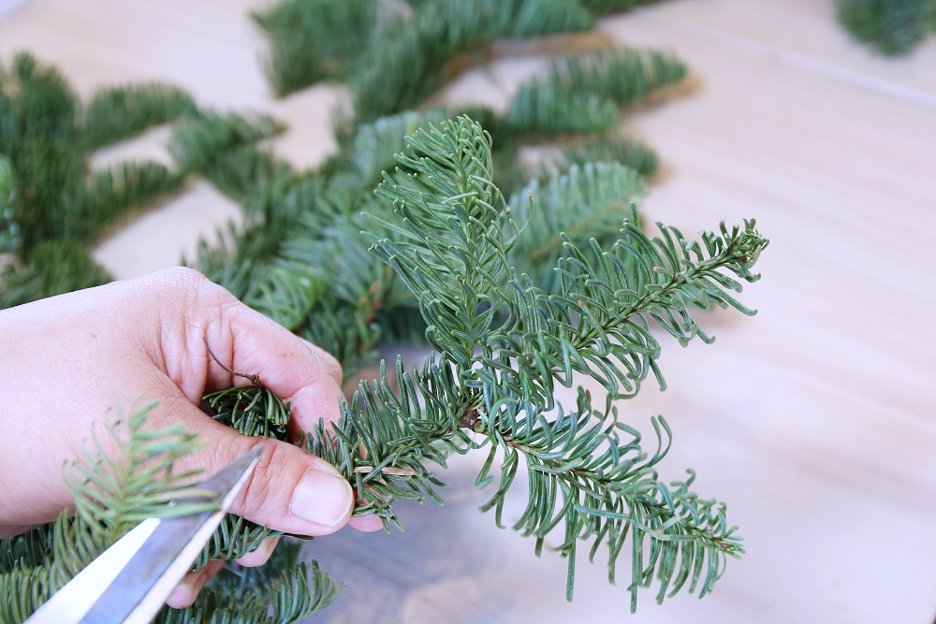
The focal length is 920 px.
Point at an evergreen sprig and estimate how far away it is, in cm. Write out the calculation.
Location: (543, 354)
Edges: (412, 140), (704, 593)
Span in the image = sqrt((704 - 412)^2 + (593 - 140)^2) = 539 px
Physical span ≈ 13.0 cm
Depth = focal length * physical span / span in the image = 920 * 13.0 / 539 = 22.2 cm
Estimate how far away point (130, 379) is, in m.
0.239
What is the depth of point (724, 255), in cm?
20.1
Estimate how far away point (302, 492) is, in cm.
23.4
